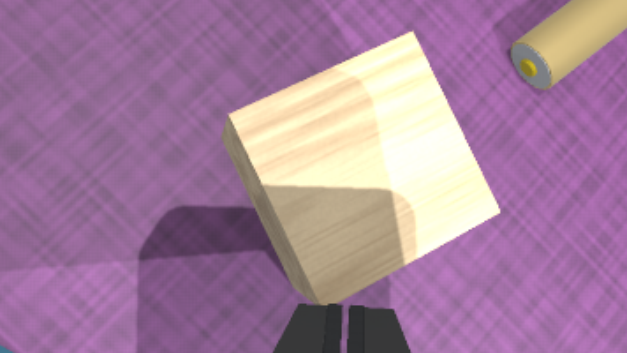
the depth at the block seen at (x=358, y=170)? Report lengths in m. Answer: 0.122 m
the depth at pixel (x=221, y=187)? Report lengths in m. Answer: 0.155 m
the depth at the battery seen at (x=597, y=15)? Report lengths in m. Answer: 0.158 m
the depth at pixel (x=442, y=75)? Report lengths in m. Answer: 0.166 m
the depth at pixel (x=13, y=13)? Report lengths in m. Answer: 0.149 m
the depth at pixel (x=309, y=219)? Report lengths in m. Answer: 0.120 m
